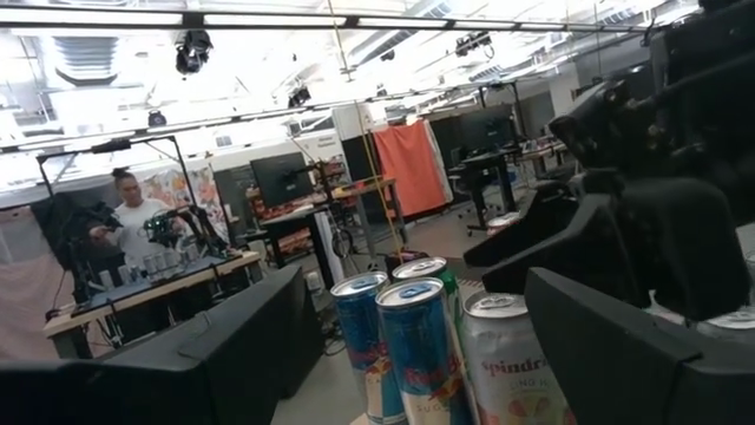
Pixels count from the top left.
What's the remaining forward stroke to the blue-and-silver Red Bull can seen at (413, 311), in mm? 128 mm
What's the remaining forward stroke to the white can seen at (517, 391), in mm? 80 mm
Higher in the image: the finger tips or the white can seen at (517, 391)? the finger tips
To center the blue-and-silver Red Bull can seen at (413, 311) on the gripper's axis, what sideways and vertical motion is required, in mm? 12 mm to the right, then 95 mm down
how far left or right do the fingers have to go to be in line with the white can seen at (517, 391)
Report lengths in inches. 2.8 in to the right
